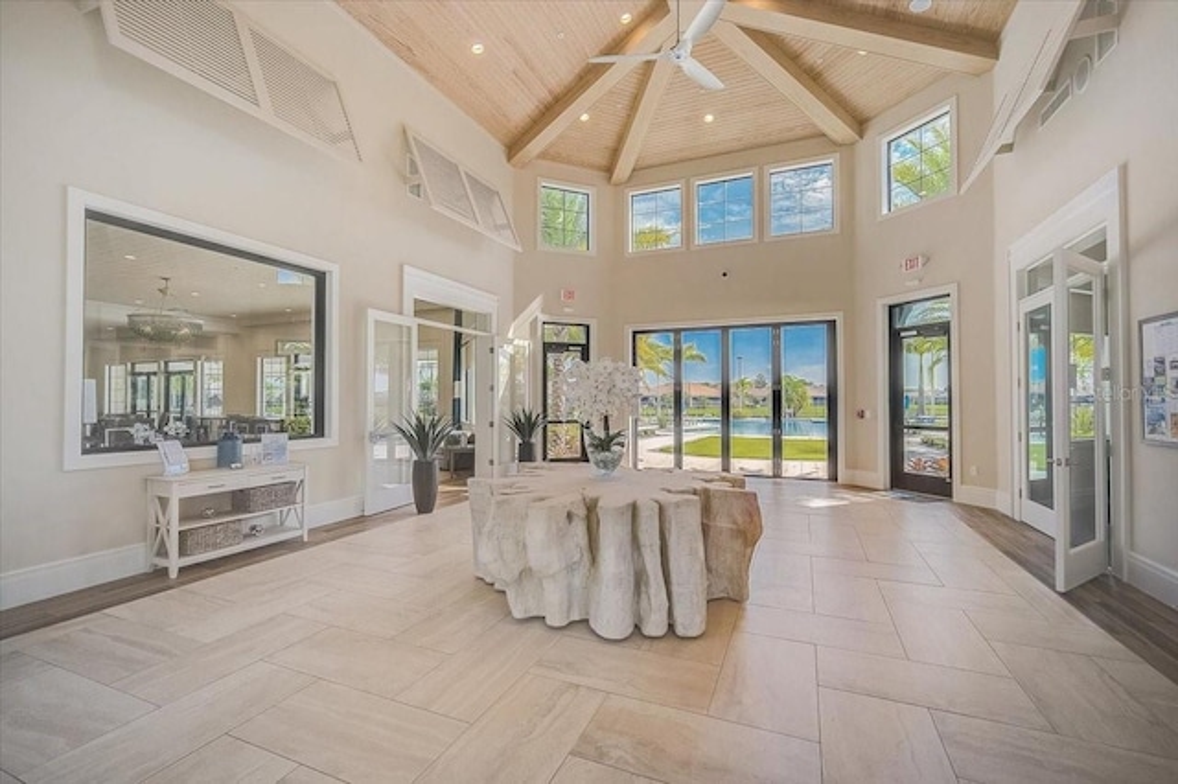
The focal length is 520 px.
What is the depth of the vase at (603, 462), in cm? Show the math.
Edges: (588, 455), (624, 455)
Physical size ≈ 24.9 cm
Size in the image = 624 − 588 = 36 px
Depth = focal length × physical size ÷ size in the image = 520 × 24.9 ÷ 36 = 359.7 cm
